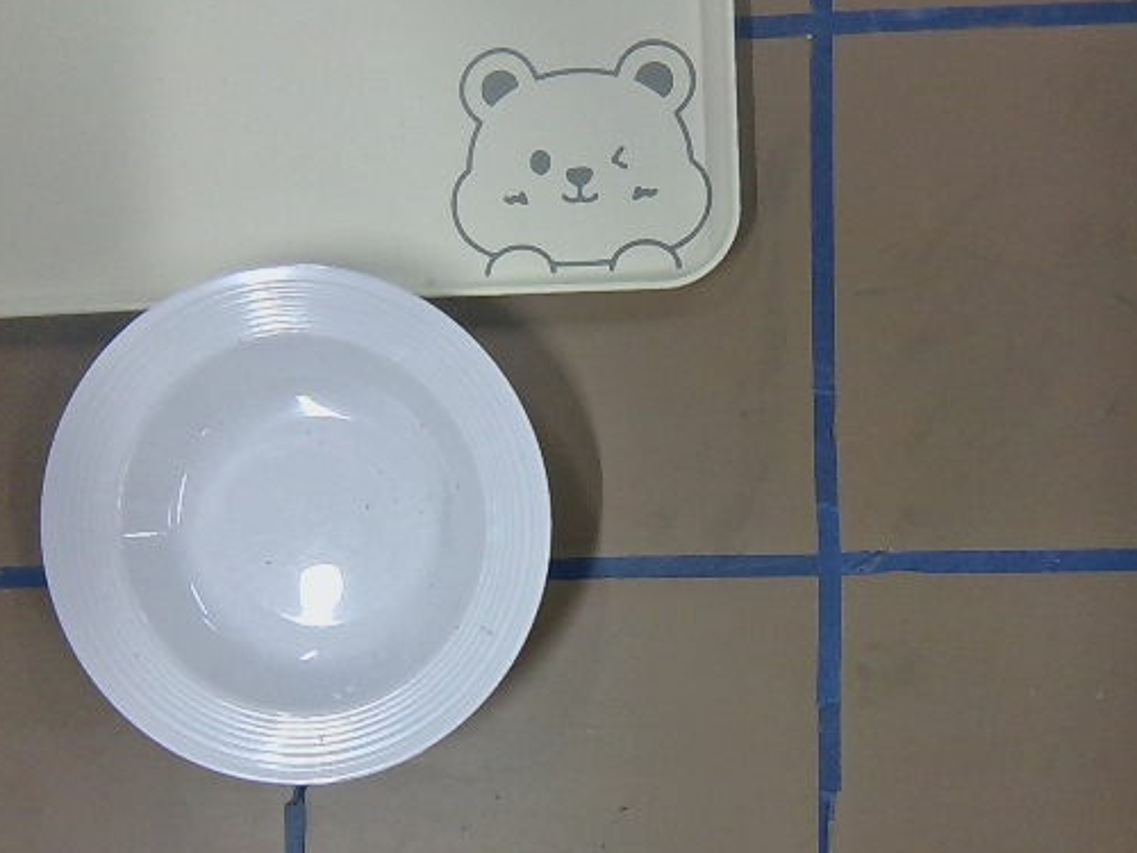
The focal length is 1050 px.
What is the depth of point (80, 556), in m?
0.455
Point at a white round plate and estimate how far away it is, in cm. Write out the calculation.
Pixel: (294, 526)
Edges: (295, 267), (295, 783)
Apparent size = 783 − 267 = 516 px
Real size ≈ 22.2 cm
Depth = focal length × real size ÷ apparent size = 1050 × 22.2 ÷ 516 = 45.2 cm
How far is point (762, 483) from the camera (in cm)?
47.1
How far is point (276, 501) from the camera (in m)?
0.475
